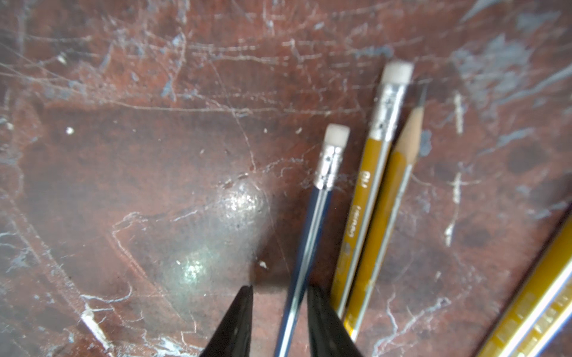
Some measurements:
<question>Where is the dark blue pencil at (312, 223) left-right relative to the gripper fingers, and how far, in inches?</question>
<answer>0.5 to the right</answer>
